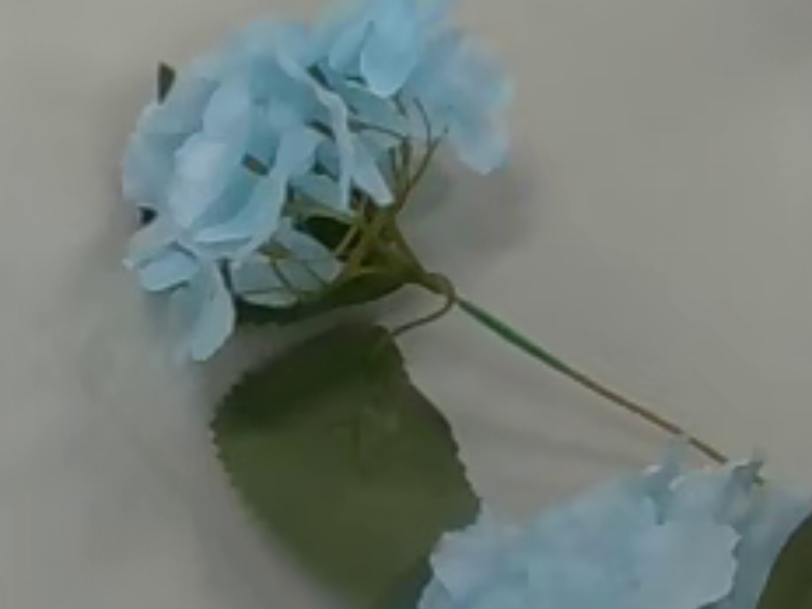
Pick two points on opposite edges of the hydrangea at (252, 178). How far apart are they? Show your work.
Actual span ~ 13.6 cm
Edge pixels: (131, 265), (459, 31)
Apparent span = sqrt((459 - 131)**2 + (265 - 31)**2) = 403 px
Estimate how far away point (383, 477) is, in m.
0.44
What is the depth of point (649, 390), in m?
0.50
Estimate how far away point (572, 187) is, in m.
0.54
